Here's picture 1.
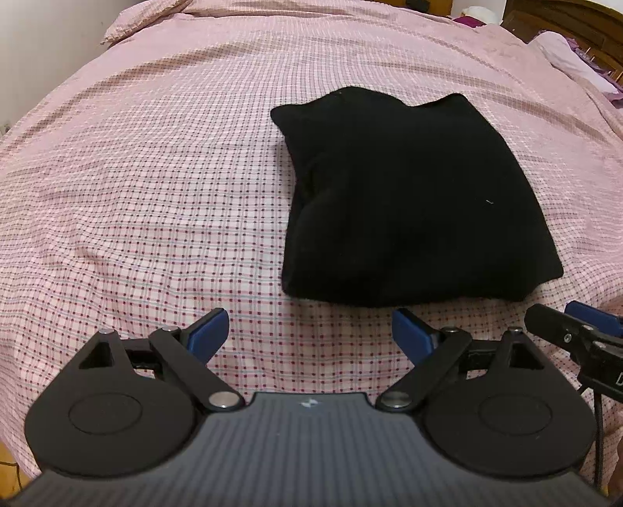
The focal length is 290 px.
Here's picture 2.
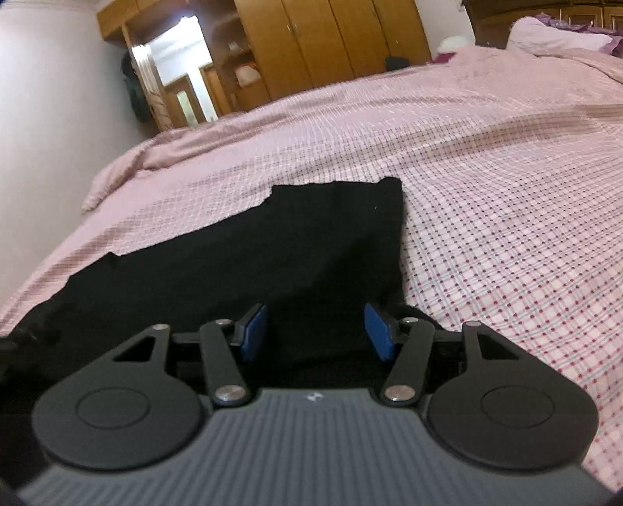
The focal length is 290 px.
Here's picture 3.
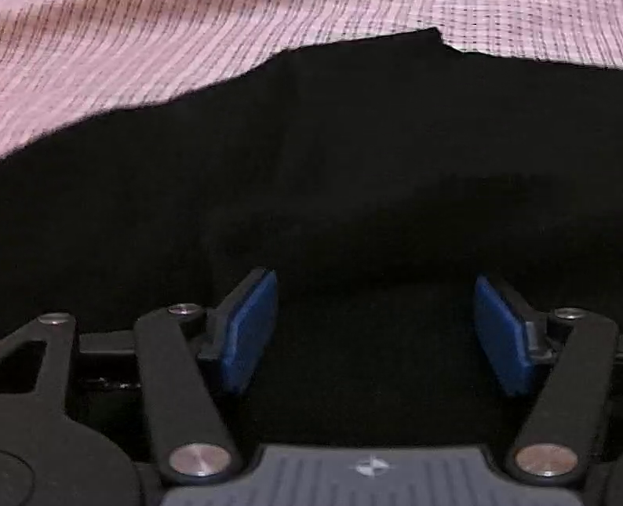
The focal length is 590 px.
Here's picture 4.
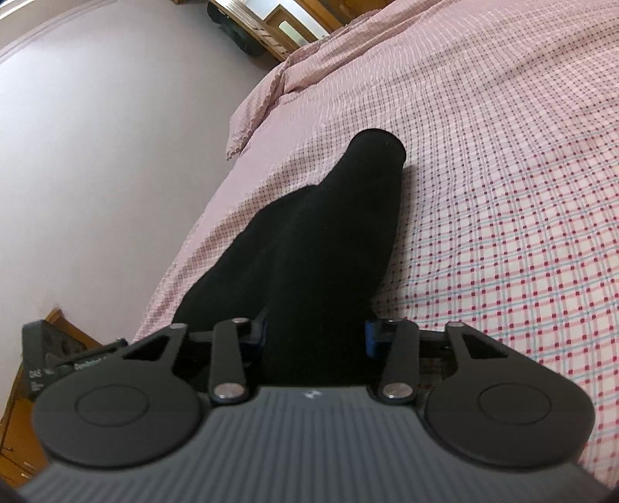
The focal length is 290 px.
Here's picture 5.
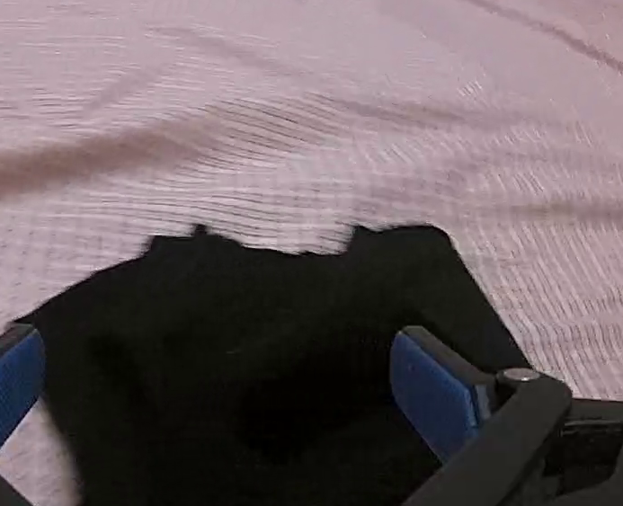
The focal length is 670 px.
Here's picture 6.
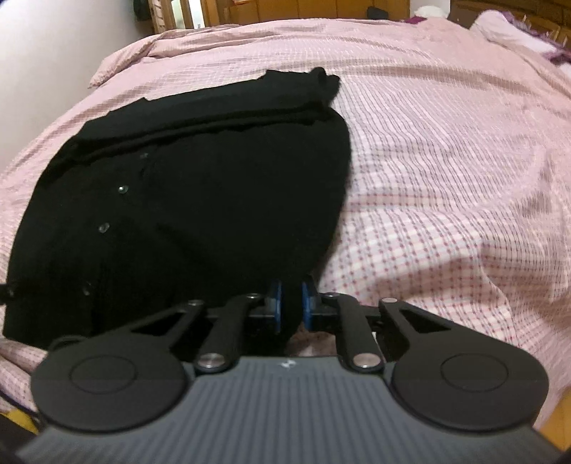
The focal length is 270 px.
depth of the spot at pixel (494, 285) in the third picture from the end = 10.9 cm
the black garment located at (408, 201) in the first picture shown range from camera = 16.0 cm
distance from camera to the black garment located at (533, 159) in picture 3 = 19.1 cm
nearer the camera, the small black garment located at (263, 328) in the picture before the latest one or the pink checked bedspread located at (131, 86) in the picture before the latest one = The small black garment
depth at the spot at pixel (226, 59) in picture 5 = 50.0 cm
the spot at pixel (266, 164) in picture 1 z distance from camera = 23.6 cm
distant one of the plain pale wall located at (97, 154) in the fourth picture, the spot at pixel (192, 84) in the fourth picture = The spot at pixel (192, 84) in the fourth picture
